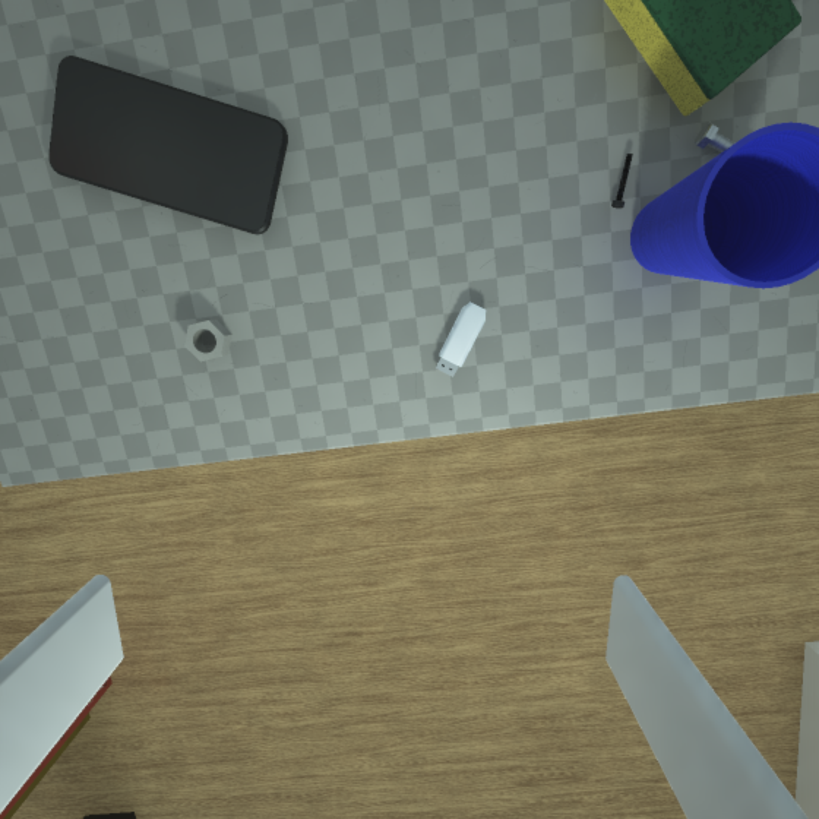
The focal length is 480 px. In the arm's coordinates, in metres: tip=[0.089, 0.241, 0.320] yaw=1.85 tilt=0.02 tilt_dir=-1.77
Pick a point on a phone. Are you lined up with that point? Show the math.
Phone: pixel (165, 145)
Spot straight below the gripper: (410, 375)
Offset right in the image ~ -0.155 m
Offset up in the image ~ 0.151 m
Image right, in the arm's axes = (cos(yaw), sin(yaw)) = (cos(1.85), sin(1.85)) = (-0.276, 0.961)
Image up, in the arm's axes = (-sin(yaw), cos(yaw)) = (-0.961, -0.276)
Move = offset right * image right + offset up * image up = -0.155 * (-0.276, 0.961) + 0.151 * (-0.961, -0.276) = (-0.102, -0.191) m
Target = tip + move = (0.089, 0.241) + (-0.102, -0.191) = (-0.013, 0.050) m
Distance to move = sqrt((-0.102)**2 + (-0.191)**2) = 0.217 m
Lined up (within 0.02 m)? 0.217 >= 0.02, so no
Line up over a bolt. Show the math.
Bolt: pixel (622, 183)
Spot straight below the gripper: (410, 375)
Offset right in the image ~ 0.137 m
Offset up in the image ~ 0.125 m
Image right, in the arm's axes = (cos(yaw), sin(yaw)) = (cos(1.85), sin(1.85)) = (-0.276, 0.961)
Image up, in the arm's axes = (-sin(yaw), cos(yaw)) = (-0.961, -0.276)
Move = offset right * image right + offset up * image up = 0.137 * (-0.276, 0.961) + 0.125 * (-0.961, -0.276) = (-0.158, 0.097) m
Target = tip + move = (0.089, 0.241) + (-0.158, 0.097) = (-0.069, 0.338) m
Distance to move = sqrt((-0.158)**2 + 0.097**2) = 0.185 m
Lined up to begin with (within 0.02 m)? 0.185 >= 0.02, so no
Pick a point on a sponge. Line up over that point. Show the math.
Sponge: pixel (702, 40)
Spot straight below the gripper: (410, 375)
Offset right in the image ~ 0.163 m
Offset up in the image ~ 0.191 m
Image right, in the arm's axes = (cos(yaw), sin(yaw)) = (cos(1.85), sin(1.85)) = (-0.276, 0.961)
Image up, in the arm's axes = (-sin(yaw), cos(yaw)) = (-0.961, -0.276)
Move = offset right * image right + offset up * image up = 0.163 * (-0.276, 0.961) + 0.191 * (-0.961, -0.276) = (-0.229, 0.104) m
Target = tip + move = (0.089, 0.241) + (-0.229, 0.104) = (-0.140, 0.345) m
Distance to move = sqrt((-0.229)**2 + 0.104**2) = 0.252 m
Lined up to begin with (within 0.02 m)? 0.252 >= 0.02, so no
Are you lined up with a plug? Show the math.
Plug: pixel (461, 338)
Spot straight below the gripper: (410, 375)
Offset right in the image ~ 0.036 m
Offset up in the image ~ 0.027 m
Image right, in the arm's axes = (cos(yaw), sin(yaw)) = (cos(1.85), sin(1.85)) = (-0.276, 0.961)
Image up, in the arm's axes = (-sin(yaw), cos(yaw)) = (-0.961, -0.276)
Move = offset right * image right + offset up * image up = 0.036 * (-0.276, 0.961) + 0.027 * (-0.961, -0.276) = (-0.036, 0.027) m
Target = tip + move = (0.089, 0.241) + (-0.036, 0.027) = (0.053, 0.268) m
Distance to move = sqrt((-0.036)**2 + 0.027**2) = 0.045 m
Lined up (within 0.02 m)? 0.045 >= 0.02, so no
